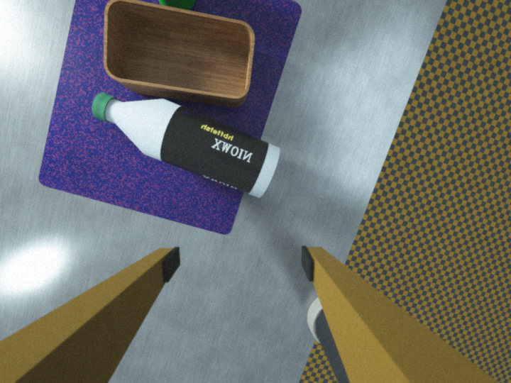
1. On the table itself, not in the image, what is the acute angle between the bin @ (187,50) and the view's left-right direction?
7°
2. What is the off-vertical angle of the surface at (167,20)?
0°
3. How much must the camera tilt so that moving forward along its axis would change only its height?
11°
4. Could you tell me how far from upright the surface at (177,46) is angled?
90°
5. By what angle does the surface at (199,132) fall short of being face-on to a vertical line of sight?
22°
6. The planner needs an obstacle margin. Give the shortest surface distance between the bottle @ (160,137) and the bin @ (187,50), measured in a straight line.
0.009 metres
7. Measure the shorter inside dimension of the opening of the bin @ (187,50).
0.075 metres
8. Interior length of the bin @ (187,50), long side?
0.149 metres
